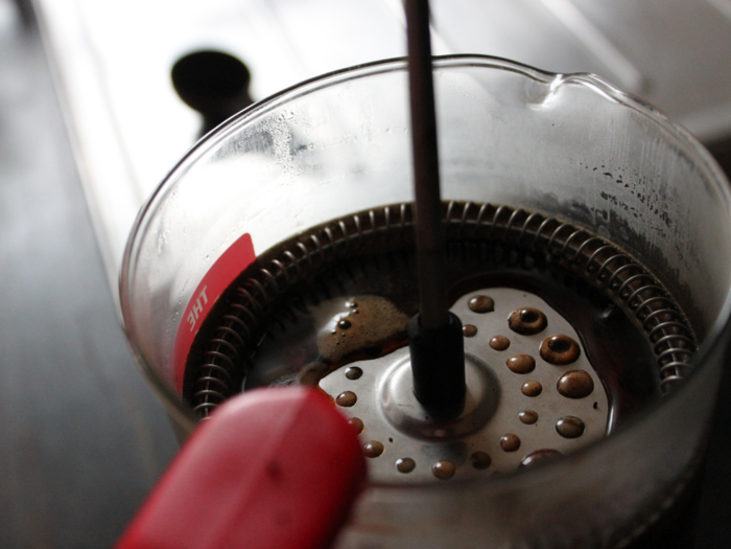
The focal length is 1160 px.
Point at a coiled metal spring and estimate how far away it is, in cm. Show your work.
Location: (460, 226)
Edge pixels: (234, 297), (652, 276)
Apparent size = √((652 − 234)² + (297 − 276)²) = 419 px
Physical size ≈ 8.6 cm
Depth = focal length × physical size ÷ apparent size = 1160 × 8.6 ÷ 419 = 23.8 cm
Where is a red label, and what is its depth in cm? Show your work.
Location: (208, 298)
Edge pixels: (177, 386), (248, 233)
Apparent size = √((248 − 177)² + (386 − 233)²) = 169 px
Physical size ≈ 3.5 cm
Depth = focal length × physical size ÷ apparent size = 1160 × 3.5 ÷ 169 = 24.0 cm
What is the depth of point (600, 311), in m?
0.228
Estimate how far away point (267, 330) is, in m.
0.236
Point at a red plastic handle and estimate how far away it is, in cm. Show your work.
Location: (256, 478)
Edge pixels: (116, 547), (356, 436)
Apparent size = √((356 − 116)² + (547 − 436)²) = 264 px
Physical size ≈ 3.6 cm
Depth = focal length × physical size ÷ apparent size = 1160 × 3.6 ÷ 264 = 15.8 cm
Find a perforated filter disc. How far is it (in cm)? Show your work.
Location: (499, 401)
Edge pixels: (355, 428), (591, 365)
Apparent size = √((591 − 355)² + (428 − 365)²) = 244 px
Physical size ≈ 4.5 cm
Depth = focal length × physical size ÷ apparent size = 1160 × 4.5 ÷ 244 = 21.4 cm
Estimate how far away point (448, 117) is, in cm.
25.1
